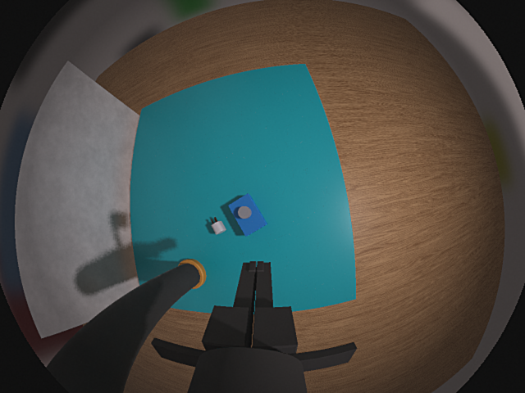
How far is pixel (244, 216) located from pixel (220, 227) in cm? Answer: Approximately 7.6 cm.
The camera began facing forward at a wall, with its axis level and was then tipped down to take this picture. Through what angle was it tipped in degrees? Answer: Approximately 79 degrees.
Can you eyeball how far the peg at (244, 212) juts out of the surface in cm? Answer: Approximately 1.6 cm.
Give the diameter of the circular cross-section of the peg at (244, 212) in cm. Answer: Approximately 2.9 cm.
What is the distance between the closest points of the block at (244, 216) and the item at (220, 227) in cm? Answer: Approximately 4.3 cm.
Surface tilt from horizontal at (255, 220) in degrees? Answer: Approximately 0 degrees.
